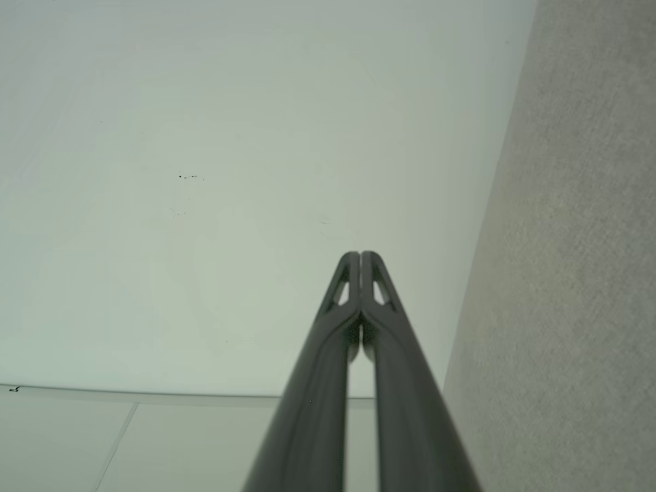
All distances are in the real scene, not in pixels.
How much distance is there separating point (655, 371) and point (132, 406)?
1096mm

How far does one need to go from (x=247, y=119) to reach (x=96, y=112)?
0.257 meters

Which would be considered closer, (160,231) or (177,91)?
(177,91)

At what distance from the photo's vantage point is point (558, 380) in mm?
219

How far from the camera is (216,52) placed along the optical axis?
506mm

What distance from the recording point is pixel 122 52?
521 millimetres

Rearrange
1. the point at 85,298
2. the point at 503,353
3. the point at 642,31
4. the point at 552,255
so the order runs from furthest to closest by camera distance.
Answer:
the point at 85,298, the point at 503,353, the point at 552,255, the point at 642,31

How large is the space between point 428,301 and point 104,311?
784 millimetres

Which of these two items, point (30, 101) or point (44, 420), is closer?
point (30, 101)

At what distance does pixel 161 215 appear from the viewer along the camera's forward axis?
0.683 metres

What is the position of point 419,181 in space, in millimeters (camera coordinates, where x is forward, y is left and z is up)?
(582, -163, 116)

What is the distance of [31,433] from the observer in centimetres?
81.4

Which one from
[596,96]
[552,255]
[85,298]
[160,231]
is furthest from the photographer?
[85,298]

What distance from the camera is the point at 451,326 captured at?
30.64 inches

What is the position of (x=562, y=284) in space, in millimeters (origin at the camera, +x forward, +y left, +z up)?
(214, -161, -27)

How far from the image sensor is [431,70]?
48.0 cm

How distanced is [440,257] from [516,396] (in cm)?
40.9

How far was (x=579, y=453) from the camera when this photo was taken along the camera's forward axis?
19.6 cm

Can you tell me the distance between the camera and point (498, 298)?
1.067 ft

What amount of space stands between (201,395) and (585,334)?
1.023m

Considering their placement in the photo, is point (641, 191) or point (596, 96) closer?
point (641, 191)

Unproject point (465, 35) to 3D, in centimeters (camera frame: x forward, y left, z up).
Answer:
(44.8, -19.4, 30.0)

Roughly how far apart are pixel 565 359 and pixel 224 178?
1.896ft
